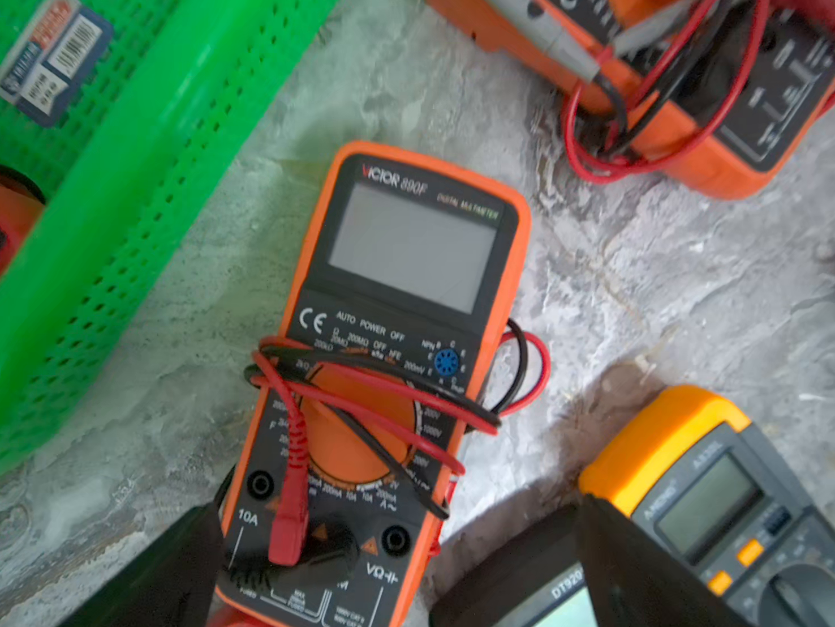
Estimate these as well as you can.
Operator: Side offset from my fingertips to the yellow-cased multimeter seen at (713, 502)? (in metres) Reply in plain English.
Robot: 0.123 m right to line up with the yellow-cased multimeter seen at (713, 502).
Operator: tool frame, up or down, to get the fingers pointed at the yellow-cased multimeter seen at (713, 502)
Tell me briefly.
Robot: Shift down.
